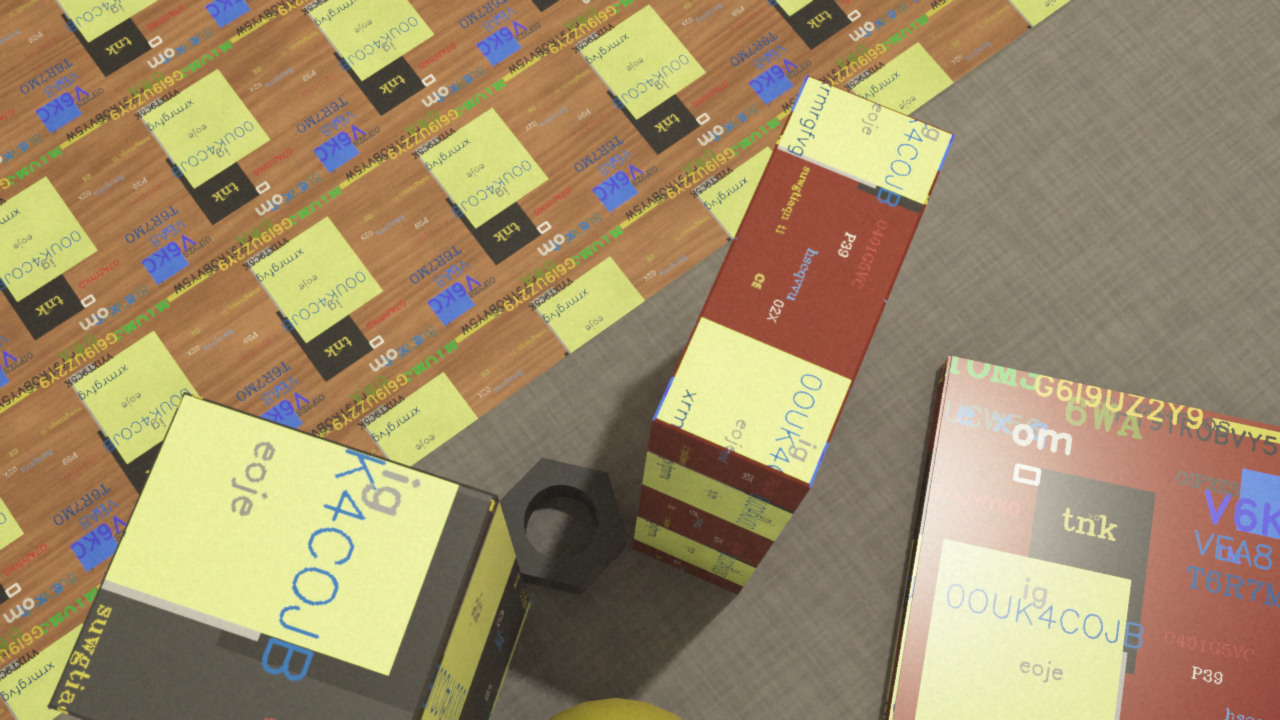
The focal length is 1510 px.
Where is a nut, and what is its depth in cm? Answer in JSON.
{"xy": [581, 489], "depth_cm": 49.3}
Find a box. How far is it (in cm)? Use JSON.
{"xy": [784, 332], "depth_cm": 34.7}
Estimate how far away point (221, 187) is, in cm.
129.4
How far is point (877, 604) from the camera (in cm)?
50.6
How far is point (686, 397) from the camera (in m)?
0.341
